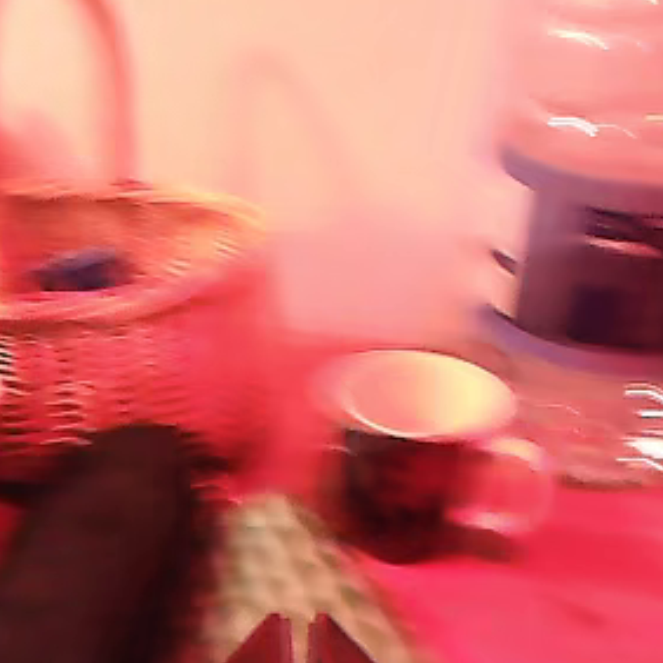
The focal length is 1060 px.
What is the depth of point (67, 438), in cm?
51.1
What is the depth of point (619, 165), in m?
0.49
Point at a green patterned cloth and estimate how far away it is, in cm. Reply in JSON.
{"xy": [278, 565], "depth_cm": 43.6}
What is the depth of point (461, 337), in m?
0.70
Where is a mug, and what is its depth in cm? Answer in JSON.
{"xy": [431, 459], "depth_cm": 47.9}
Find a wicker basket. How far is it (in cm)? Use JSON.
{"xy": [163, 346], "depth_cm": 50.1}
